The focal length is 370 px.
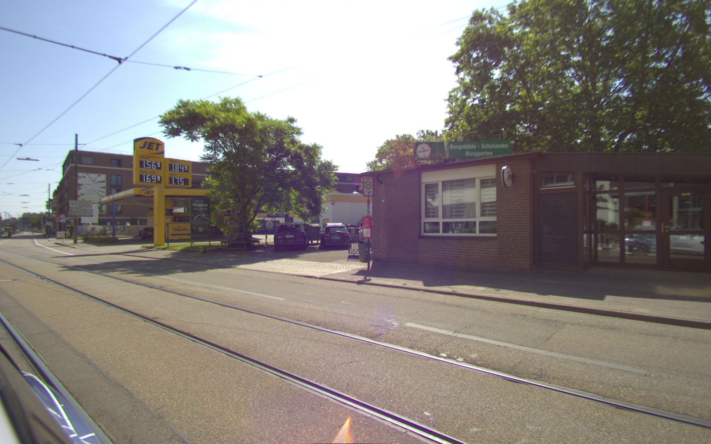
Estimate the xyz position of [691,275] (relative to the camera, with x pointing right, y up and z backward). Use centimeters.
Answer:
(851, -133, -919)

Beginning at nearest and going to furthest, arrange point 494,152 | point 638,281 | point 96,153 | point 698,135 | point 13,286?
1. point 638,281
2. point 13,286
3. point 494,152
4. point 698,135
5. point 96,153

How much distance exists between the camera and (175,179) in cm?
2875

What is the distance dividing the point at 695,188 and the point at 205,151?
746 inches

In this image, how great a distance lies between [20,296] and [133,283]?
2.62 meters

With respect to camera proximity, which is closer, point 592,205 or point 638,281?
point 638,281

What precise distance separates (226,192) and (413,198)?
1843 cm

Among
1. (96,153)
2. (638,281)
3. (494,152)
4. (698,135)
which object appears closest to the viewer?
(638,281)

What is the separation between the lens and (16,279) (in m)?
11.3

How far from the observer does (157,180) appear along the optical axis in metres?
27.8

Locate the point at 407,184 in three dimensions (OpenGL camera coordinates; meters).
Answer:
(2.09, 1.29, -13.44)

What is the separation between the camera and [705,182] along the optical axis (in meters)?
10.7

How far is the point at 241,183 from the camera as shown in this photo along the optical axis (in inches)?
887

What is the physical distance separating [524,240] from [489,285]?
253 centimetres

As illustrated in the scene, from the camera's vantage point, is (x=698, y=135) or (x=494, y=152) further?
(x=698, y=135)

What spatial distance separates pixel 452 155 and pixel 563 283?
18.0ft

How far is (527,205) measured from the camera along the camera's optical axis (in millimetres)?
10738

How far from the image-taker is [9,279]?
36.8ft

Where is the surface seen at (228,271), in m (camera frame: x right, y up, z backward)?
(-4.44, -1.80, -13.55)

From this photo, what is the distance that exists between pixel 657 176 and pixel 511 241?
160 inches

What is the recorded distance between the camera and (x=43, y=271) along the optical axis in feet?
45.1

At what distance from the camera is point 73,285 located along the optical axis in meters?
10.1
